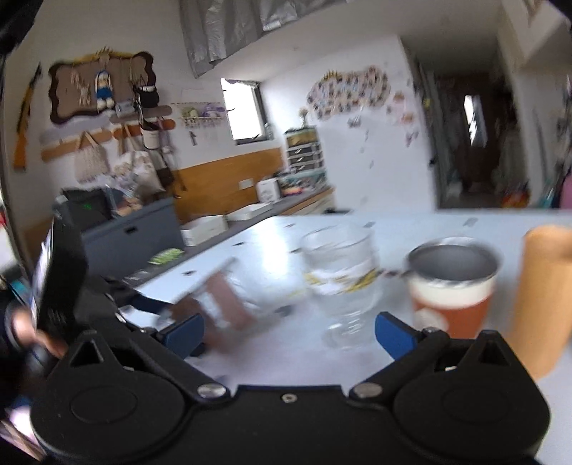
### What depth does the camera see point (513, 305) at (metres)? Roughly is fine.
0.22 metres.

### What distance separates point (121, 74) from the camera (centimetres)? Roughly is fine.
139 centimetres.

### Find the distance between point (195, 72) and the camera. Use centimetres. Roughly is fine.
189 centimetres.

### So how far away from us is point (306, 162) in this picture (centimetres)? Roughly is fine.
263 centimetres.

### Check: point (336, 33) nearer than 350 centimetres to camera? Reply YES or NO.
YES.

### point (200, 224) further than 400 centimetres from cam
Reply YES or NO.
NO.

